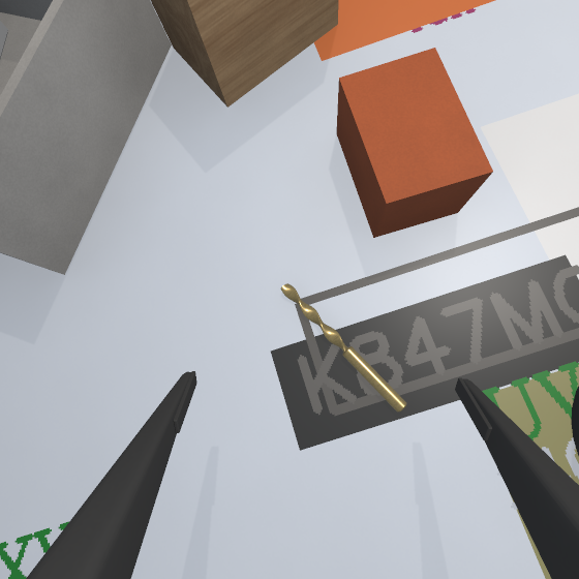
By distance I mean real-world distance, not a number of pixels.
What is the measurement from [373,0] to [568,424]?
0.649ft

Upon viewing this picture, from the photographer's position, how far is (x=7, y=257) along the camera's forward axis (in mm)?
157

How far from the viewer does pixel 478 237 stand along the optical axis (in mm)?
138

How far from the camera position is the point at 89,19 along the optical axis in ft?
0.42

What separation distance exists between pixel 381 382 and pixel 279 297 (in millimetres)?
50

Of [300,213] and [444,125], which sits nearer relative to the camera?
[444,125]

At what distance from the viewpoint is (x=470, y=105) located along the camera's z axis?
150mm

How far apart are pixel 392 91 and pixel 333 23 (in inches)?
2.85

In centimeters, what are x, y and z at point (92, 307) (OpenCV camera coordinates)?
(-8.3, 0.8, 14.8)

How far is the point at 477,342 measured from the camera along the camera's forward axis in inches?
5.10

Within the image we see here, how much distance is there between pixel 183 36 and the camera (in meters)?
0.15

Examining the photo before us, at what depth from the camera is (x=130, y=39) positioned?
14.9 cm

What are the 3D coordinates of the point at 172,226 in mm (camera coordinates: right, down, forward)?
(-51, -27, 152)

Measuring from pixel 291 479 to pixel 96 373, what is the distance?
87 millimetres

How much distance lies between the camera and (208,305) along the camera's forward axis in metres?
0.14
